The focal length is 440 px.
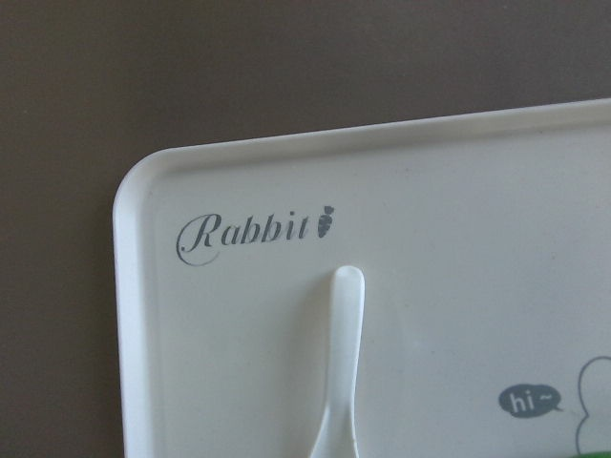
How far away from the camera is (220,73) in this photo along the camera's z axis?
0.809ft

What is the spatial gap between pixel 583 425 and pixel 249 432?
0.16m

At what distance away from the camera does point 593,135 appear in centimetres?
21.7

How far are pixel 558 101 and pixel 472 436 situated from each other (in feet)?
0.56

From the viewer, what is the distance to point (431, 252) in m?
0.22

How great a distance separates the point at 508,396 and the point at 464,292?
5.4 cm

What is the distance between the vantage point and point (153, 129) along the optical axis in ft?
0.82

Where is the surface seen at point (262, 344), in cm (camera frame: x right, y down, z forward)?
(-2.3, 6.1, 23.1)

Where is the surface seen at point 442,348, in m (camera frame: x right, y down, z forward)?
(0.067, 0.060, 0.219)

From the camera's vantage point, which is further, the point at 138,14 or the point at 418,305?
the point at 138,14

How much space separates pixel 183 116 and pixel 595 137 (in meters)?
0.21

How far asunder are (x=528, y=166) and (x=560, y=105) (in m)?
0.03

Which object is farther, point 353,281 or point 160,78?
point 160,78

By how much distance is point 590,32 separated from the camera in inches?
8.74

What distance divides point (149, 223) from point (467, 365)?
181 millimetres

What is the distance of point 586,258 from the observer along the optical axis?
0.701 feet

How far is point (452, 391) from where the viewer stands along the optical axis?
21.7 centimetres

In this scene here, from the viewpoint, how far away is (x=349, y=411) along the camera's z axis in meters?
0.22

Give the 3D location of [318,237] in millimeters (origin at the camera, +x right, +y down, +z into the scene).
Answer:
(6, 5, 231)

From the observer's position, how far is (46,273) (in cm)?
25.3
